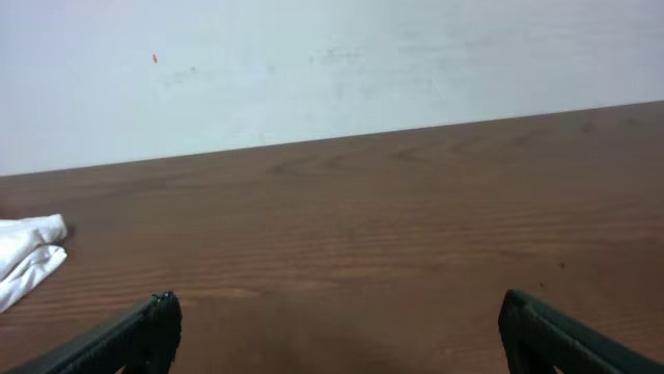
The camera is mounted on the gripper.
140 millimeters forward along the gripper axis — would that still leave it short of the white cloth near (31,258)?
yes

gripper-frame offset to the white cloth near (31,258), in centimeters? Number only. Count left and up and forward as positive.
[31.7, -14.7, 21.0]

